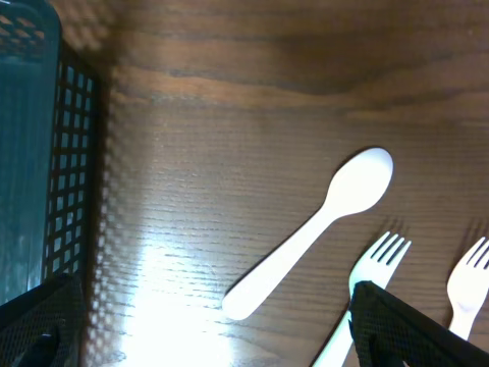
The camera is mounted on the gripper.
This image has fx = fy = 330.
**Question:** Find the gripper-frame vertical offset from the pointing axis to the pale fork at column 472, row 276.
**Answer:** 3.3 inches down

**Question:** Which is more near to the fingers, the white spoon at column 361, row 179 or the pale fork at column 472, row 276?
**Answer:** the white spoon

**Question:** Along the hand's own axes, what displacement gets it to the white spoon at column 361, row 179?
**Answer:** 4.0 inches right, 0.9 inches down and 5.4 inches forward

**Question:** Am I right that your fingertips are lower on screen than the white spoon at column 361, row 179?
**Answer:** yes

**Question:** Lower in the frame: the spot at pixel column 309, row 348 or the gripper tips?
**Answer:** the spot at pixel column 309, row 348

